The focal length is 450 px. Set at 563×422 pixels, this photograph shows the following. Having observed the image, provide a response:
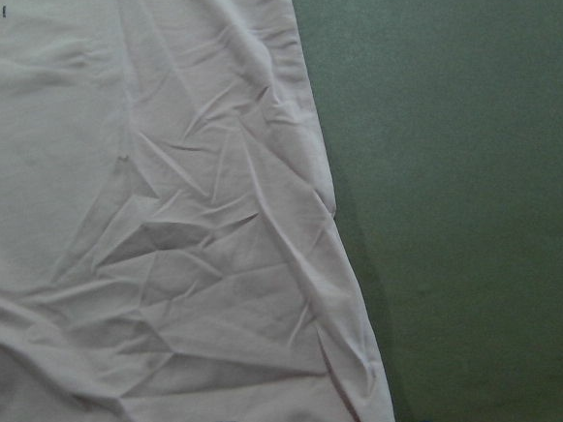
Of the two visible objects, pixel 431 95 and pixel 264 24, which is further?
pixel 264 24

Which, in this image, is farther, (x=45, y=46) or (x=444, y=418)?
(x=45, y=46)

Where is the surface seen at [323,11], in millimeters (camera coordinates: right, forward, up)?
(25, 263, 118)

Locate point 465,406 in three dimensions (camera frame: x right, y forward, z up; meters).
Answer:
(0.078, 0.193, -0.084)

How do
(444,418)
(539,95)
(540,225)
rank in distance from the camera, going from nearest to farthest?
(444,418)
(540,225)
(539,95)

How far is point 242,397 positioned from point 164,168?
121mm

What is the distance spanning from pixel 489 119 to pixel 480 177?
3.3 centimetres

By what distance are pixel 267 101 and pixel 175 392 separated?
15.4 cm

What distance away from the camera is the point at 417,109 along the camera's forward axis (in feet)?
0.779

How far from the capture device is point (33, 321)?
8.65 inches

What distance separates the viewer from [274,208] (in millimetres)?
224

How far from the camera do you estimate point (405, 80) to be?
24.3 cm

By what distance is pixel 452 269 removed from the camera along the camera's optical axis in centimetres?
21.0

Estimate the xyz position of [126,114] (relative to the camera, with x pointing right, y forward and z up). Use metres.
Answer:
(-0.087, 0.251, 0.054)

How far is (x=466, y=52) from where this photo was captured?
0.245m

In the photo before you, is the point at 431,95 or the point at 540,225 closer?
the point at 540,225

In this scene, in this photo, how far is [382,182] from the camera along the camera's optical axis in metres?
0.227

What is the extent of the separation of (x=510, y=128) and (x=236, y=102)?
144 millimetres

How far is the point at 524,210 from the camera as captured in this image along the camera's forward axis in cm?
21.6

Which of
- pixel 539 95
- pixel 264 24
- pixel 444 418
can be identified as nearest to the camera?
pixel 444 418

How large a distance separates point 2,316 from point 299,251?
0.151 meters

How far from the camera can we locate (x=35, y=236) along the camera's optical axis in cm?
23.5

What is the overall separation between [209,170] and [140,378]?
0.106 metres
